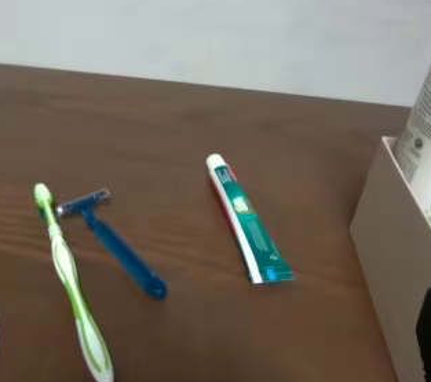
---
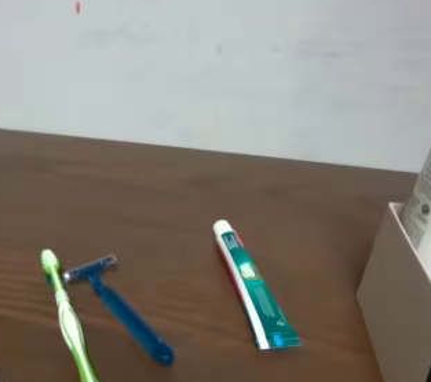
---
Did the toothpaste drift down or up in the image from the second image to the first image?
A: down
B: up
B

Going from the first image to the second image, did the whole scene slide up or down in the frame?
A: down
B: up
A

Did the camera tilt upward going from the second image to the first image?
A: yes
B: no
B

